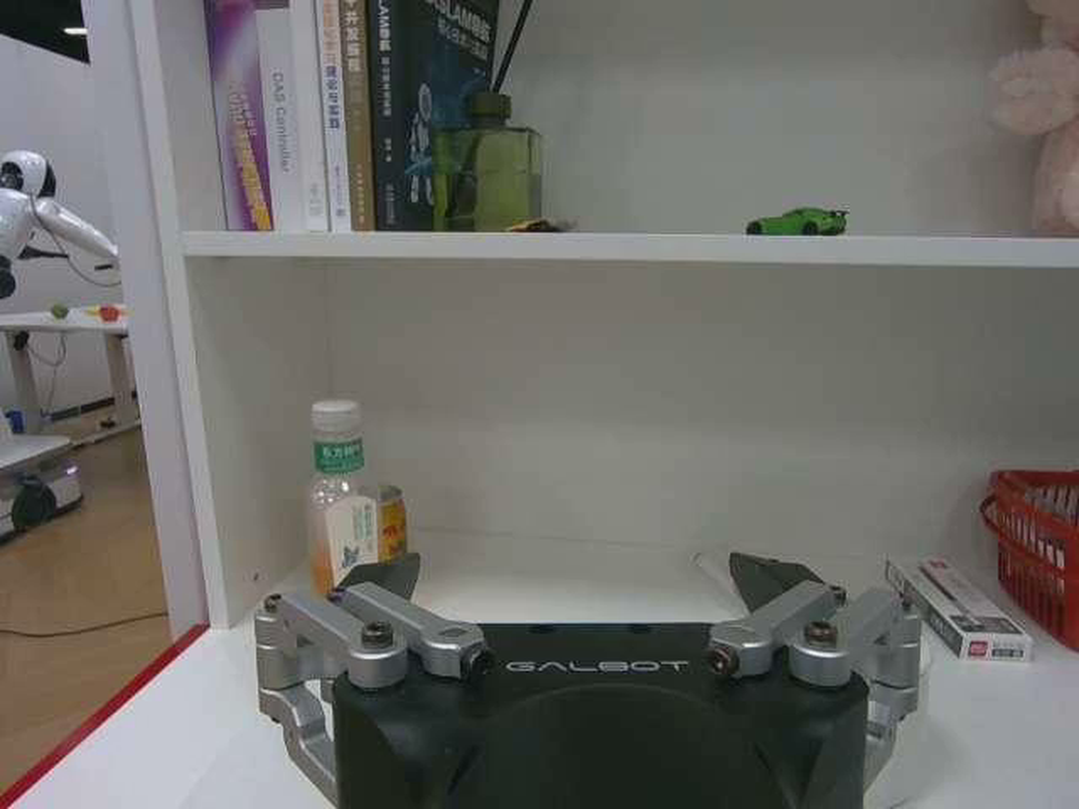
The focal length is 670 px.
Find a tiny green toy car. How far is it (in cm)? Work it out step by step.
Location: (803, 219)
Endpoints: (752, 221), (845, 221)
Size in pixels = 845 - 752 = 93 px
Physical size ≈ 7.4 cm
Depth = focal length * physical size / size in pixels = 670 * 7.4 / 93 = 53.3 cm
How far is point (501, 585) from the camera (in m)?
0.68
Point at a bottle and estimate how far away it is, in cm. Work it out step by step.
Location: (489, 164)
Endpoints: (434, 160), (540, 160)
Size in pixels = 540 - 434 = 106 px
Physical size ≈ 9.4 cm
Depth = focal length * physical size / size in pixels = 670 * 9.4 / 106 = 59.4 cm
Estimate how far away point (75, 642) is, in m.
1.85
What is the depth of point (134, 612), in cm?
200.8
